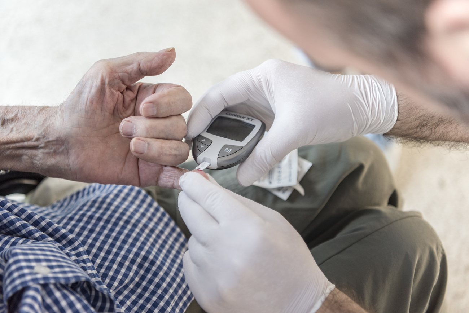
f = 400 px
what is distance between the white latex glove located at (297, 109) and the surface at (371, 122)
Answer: Approximately 7.2 cm.
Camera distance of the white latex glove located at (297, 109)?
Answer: Approximately 35.5 cm.
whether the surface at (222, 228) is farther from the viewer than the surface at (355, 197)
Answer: Nope.
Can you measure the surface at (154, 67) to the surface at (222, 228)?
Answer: Approximately 15.0 cm.
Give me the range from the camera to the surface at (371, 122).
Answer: Approximately 36.9 cm.
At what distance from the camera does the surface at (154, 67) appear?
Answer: Approximately 34.1 cm.
